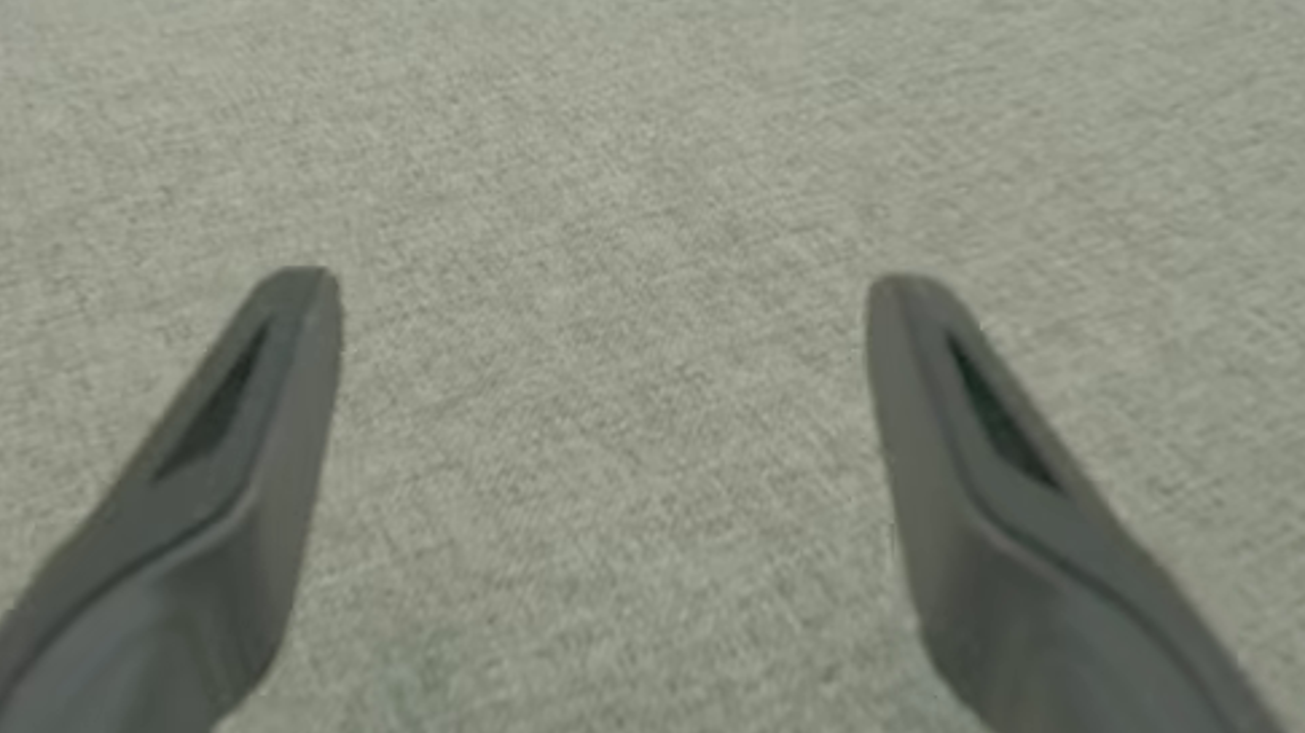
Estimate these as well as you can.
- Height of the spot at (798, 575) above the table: 0 cm
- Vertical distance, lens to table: 11 cm
